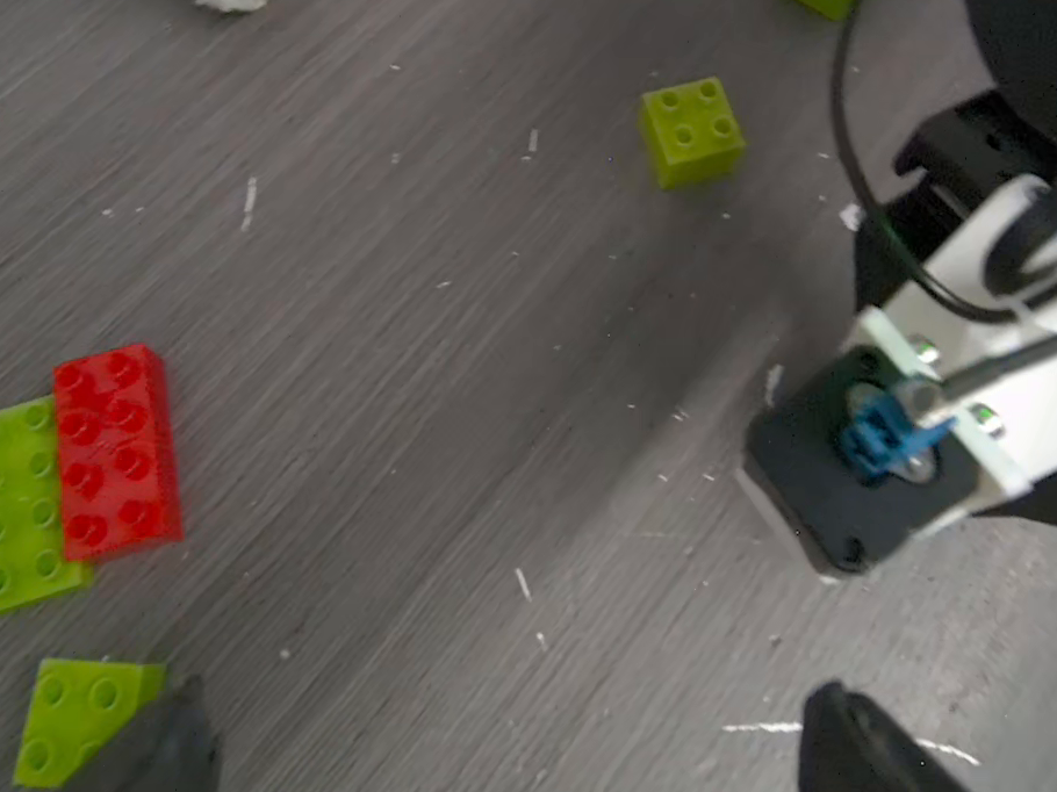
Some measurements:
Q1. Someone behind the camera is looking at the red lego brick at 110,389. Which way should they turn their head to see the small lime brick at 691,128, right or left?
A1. right

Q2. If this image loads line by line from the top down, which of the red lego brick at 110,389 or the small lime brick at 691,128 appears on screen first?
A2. the small lime brick

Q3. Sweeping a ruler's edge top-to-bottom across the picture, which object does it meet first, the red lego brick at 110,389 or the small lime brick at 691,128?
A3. the small lime brick

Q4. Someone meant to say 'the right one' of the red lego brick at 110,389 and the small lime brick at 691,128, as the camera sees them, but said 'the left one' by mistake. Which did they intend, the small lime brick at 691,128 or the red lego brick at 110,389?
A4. the small lime brick

